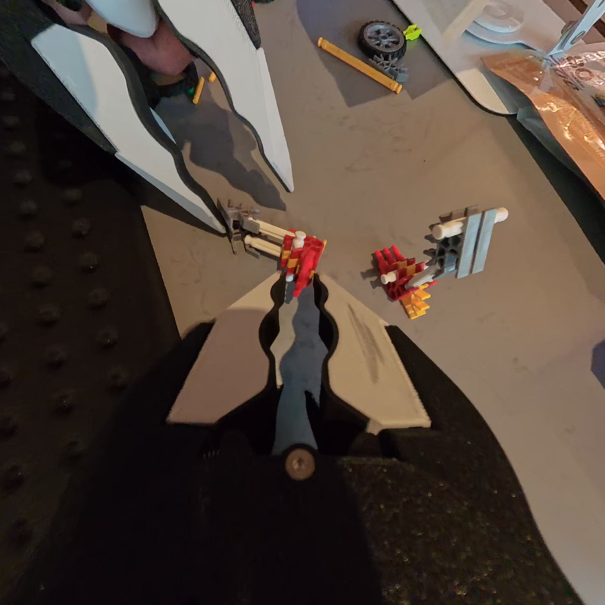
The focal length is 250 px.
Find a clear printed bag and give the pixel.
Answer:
(563,98)

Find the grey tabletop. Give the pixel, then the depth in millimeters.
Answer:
(455, 343), 164 millimeters

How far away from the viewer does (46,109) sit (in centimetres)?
15.9

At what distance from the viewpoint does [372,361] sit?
3.16 inches

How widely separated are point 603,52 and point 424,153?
252 millimetres

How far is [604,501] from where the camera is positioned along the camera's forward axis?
0.145 m

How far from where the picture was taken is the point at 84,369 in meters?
0.121

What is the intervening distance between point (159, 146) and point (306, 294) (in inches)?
4.32

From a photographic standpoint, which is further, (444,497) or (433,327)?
(433,327)

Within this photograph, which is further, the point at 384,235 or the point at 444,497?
the point at 384,235

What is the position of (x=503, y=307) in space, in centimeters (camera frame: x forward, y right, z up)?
(17.5, 13.8, -0.3)

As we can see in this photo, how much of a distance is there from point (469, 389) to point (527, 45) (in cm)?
35.1

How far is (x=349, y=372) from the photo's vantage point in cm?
7.7

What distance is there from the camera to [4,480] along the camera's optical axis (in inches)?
4.23

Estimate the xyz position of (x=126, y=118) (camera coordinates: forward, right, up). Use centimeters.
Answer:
(11.6, -8.0, 8.4)

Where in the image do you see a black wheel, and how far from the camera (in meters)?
(383,39), 0.234 meters

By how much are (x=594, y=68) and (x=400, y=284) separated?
332mm

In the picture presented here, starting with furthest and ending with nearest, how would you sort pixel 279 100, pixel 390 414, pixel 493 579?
pixel 279 100
pixel 390 414
pixel 493 579

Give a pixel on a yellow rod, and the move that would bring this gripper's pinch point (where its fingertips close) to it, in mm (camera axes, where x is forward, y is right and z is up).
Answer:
[358,64], offset (70, 49, 194)

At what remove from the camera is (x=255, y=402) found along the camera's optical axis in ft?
0.222

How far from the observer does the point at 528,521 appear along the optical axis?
1.89 inches
